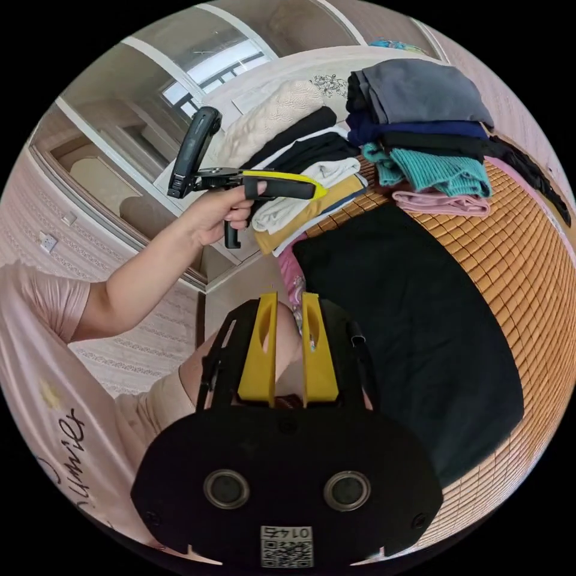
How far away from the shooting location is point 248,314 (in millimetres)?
98

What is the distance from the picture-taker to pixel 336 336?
0.082 m

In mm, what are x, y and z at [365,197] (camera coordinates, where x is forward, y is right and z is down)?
(358, 200, -245)

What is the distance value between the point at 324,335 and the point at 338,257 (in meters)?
0.264

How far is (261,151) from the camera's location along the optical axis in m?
0.237

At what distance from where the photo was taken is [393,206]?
302 mm

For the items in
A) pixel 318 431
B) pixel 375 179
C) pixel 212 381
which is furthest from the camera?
pixel 375 179

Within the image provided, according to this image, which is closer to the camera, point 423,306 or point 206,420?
point 206,420

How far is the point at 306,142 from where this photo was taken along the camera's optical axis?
0.220 m

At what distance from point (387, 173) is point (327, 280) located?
253 millimetres

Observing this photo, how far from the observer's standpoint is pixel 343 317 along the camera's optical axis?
0.094m

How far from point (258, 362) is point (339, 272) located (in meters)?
0.270

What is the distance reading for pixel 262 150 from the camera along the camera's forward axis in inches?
9.27

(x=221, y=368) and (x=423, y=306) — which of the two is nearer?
(x=221, y=368)

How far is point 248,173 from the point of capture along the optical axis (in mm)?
174

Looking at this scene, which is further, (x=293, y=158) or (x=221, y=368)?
(x=293, y=158)

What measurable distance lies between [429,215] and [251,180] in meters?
0.358

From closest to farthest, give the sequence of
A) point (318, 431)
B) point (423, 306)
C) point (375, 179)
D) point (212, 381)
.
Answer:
point (318, 431) → point (212, 381) → point (423, 306) → point (375, 179)

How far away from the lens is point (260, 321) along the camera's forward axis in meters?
0.093

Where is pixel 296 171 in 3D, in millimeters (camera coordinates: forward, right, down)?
(263, 18, -226)

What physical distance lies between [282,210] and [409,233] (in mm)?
265

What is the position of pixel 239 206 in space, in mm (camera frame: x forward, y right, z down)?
(205, -64, -118)

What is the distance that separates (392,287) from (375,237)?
4.28 inches
